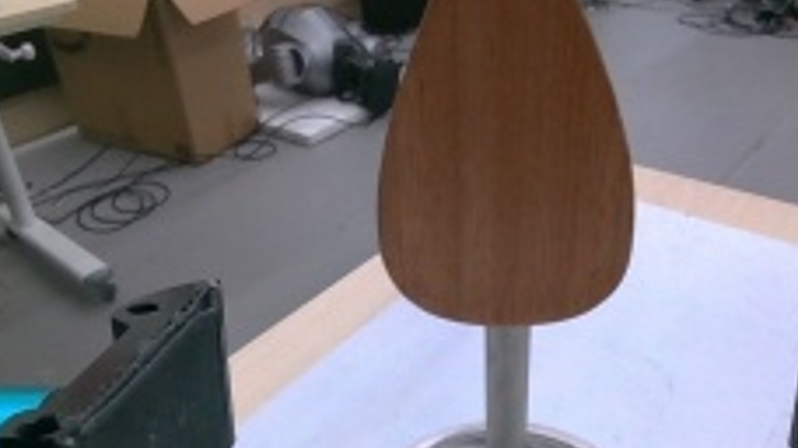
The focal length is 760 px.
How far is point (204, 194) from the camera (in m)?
2.085
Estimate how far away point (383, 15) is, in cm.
318.0
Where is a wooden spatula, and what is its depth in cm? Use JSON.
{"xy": [505, 176], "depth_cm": 21.6}
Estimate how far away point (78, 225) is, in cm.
196.1
